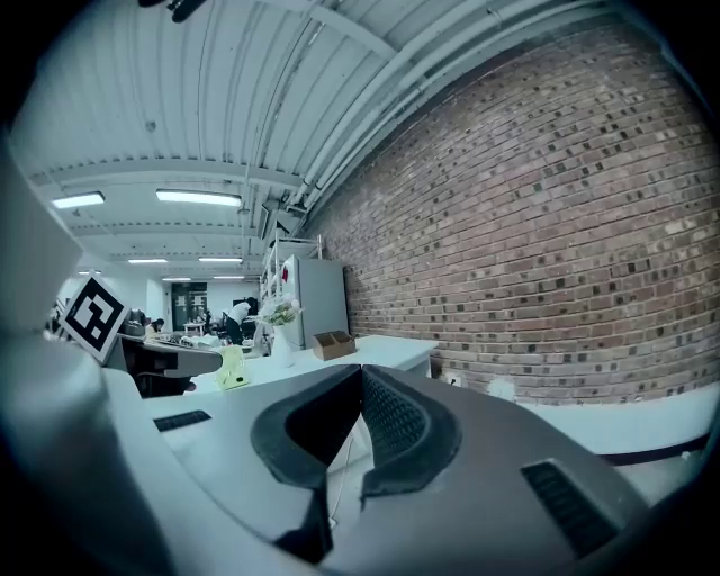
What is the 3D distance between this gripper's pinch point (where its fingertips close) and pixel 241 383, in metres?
0.674

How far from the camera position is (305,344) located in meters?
1.492

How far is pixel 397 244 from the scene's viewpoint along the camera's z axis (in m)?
1.309

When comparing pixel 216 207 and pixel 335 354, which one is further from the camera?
pixel 216 207

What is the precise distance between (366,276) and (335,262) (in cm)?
40.7

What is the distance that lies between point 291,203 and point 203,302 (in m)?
3.869

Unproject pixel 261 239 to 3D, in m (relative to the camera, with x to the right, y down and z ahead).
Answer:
(-2.148, -0.968, 3.336)

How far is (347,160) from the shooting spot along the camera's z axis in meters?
1.575

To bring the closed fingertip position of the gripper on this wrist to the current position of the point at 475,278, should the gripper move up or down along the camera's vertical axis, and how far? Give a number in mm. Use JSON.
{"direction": "up", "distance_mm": 83}

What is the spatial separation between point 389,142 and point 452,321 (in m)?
1.614

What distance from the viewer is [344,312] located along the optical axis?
1.794m

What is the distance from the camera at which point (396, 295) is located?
1.338 metres

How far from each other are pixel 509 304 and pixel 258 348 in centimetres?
279.8

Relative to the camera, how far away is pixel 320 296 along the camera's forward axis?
5.442 ft

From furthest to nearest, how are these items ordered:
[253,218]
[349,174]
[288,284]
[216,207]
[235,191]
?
[253,218]
[216,207]
[235,191]
[349,174]
[288,284]

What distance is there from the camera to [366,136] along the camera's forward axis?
52.16 inches

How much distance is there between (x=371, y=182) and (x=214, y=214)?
3331 mm

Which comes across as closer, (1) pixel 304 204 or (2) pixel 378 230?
(2) pixel 378 230

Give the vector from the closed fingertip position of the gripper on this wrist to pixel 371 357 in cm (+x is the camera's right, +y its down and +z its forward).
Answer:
(6.1, 30.9, 69.4)

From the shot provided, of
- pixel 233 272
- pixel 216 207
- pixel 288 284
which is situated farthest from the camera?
pixel 233 272

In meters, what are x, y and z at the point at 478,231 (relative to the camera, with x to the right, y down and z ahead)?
(0.656, -0.293, 0.820)

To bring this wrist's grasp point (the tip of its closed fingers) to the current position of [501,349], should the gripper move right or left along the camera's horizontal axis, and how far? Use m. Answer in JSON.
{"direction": "right", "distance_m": 0.754}

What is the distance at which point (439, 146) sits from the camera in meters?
0.945

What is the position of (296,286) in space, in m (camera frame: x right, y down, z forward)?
(-0.601, 0.024, 1.537)

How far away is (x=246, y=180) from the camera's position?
70.68 inches

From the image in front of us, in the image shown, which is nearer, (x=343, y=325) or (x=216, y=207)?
(x=343, y=325)

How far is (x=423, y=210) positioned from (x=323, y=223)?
5.621 feet
